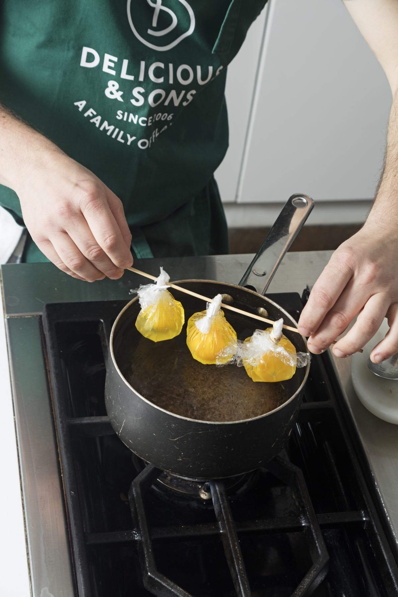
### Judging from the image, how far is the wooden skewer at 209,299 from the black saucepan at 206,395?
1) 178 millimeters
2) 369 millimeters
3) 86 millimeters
3

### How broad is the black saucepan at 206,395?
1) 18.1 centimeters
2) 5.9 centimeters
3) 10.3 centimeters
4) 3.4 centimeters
1

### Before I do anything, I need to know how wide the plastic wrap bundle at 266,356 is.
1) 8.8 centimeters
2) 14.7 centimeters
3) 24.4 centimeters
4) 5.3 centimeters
4

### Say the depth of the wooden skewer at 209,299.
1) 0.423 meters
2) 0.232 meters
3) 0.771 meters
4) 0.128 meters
3

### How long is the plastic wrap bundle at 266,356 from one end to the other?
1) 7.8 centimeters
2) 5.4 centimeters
1

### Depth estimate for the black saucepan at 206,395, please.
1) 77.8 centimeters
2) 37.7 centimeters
1

